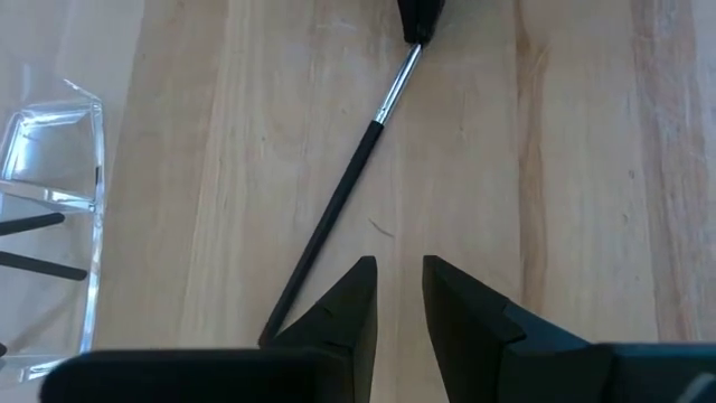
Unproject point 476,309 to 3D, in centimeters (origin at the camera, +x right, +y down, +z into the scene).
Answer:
(2.2, 2.0, 7.0)

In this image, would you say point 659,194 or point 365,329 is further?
point 659,194

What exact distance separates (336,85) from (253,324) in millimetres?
114

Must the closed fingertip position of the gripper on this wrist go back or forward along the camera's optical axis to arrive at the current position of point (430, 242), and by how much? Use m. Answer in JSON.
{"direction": "forward", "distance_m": 0.042}

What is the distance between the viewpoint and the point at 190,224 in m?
0.168

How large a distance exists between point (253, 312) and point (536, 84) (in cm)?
15.9

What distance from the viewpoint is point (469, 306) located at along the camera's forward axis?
2.81 inches

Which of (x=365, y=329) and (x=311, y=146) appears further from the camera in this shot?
(x=311, y=146)

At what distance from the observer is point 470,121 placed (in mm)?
160

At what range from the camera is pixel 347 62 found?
6.84 inches

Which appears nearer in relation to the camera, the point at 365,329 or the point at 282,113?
the point at 365,329

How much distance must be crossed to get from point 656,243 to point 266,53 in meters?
0.191

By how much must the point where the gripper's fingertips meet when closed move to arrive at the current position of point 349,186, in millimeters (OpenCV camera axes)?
(-15, -28, 49)

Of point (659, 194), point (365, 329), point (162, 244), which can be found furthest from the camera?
point (162, 244)

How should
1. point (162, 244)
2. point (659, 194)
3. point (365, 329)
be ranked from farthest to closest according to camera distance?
point (162, 244) → point (659, 194) → point (365, 329)

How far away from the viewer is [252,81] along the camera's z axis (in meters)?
0.179

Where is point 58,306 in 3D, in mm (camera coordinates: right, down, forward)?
(-142, 47, 169)

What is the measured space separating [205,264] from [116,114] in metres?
0.095

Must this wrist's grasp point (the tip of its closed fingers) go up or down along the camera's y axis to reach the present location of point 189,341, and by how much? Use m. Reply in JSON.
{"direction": "down", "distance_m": 0.040}

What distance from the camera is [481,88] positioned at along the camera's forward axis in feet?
0.531

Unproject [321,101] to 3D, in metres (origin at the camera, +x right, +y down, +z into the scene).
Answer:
(-0.018, -0.050, 0.171)

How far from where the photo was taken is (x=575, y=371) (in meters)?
0.040

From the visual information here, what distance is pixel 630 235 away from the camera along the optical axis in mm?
142

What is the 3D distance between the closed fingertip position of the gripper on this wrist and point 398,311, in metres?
0.046

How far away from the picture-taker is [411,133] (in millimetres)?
162

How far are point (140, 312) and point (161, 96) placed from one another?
4.19 inches

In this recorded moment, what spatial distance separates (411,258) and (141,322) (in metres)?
0.124
